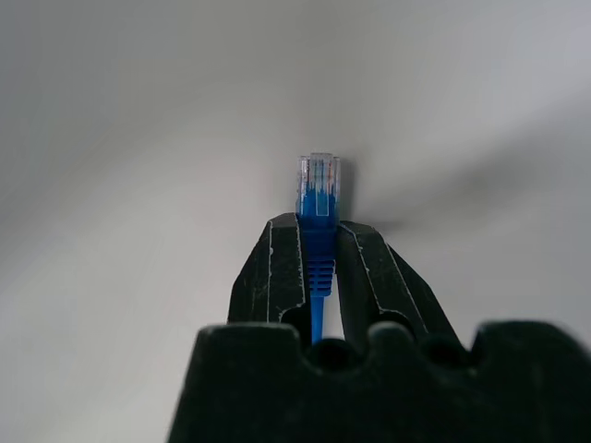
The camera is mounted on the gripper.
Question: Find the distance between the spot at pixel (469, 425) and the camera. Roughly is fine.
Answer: The depth is 0.05 meters.

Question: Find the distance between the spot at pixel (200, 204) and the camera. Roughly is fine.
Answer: The depth is 0.11 meters.

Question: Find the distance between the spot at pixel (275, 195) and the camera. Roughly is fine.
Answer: The depth is 0.11 meters.

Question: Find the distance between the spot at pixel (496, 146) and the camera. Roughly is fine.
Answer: The depth is 0.10 meters.

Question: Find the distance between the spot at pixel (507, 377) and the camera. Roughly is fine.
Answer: The depth is 0.05 meters.

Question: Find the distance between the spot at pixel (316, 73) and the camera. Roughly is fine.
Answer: The depth is 0.10 meters.

